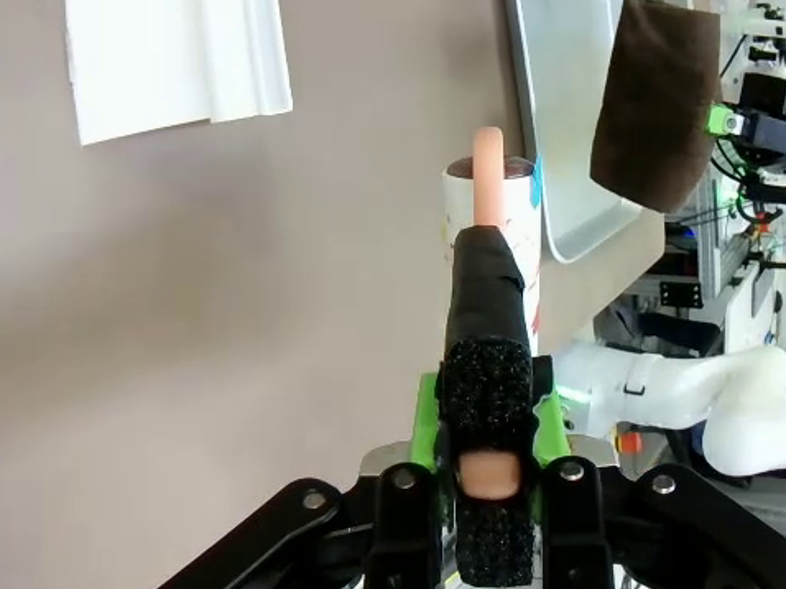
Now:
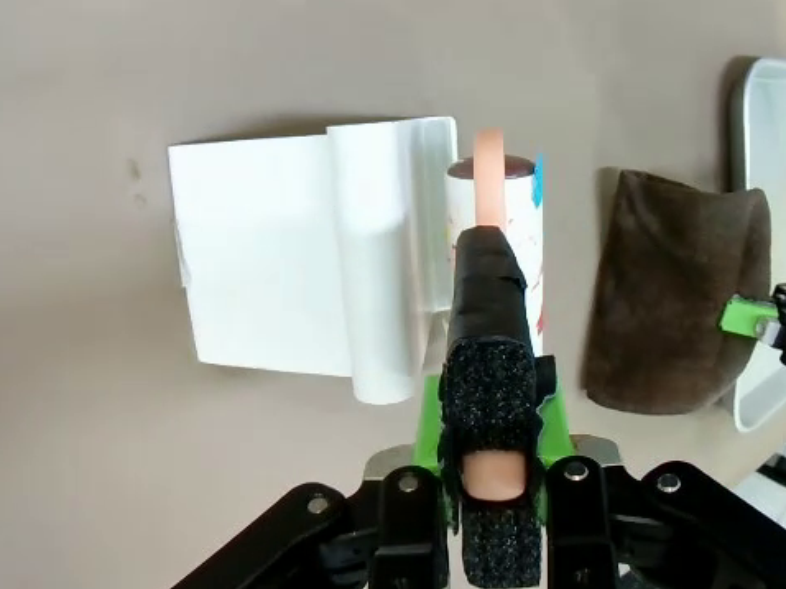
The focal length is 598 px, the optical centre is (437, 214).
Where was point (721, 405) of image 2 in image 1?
hidden
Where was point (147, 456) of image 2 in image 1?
[39, 242]
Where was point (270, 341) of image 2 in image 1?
[143, 107]
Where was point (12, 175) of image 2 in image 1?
out of view
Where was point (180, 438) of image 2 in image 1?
[66, 223]
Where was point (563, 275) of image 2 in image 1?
[372, 99]
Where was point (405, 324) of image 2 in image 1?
[250, 57]
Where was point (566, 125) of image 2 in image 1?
out of view
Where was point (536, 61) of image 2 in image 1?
out of view
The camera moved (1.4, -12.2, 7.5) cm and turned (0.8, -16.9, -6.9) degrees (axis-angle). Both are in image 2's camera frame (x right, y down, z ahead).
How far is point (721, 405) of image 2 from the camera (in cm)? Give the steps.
Match in image 1: hidden, so can't triangulate
Depth: about 52.4 cm
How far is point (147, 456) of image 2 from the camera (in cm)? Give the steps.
Match in image 1: (39, 242)
Lens distortion: too large to triangulate
Depth: about 25.6 cm
